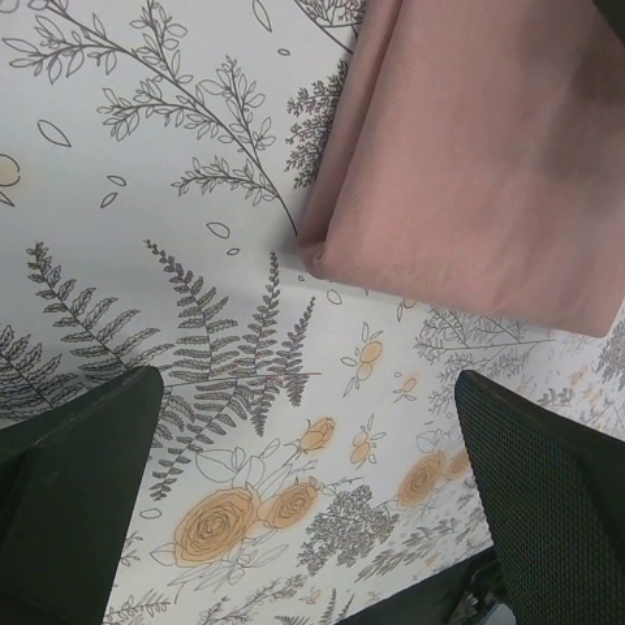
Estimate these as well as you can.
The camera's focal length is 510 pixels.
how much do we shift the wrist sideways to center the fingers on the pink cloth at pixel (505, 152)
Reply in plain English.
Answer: The left/right displacement of the pink cloth at pixel (505, 152) relative to the tool tip is 77 mm to the right.
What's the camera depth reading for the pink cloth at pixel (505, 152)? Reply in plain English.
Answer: The distance from the camera to the pink cloth at pixel (505, 152) is 195 mm.
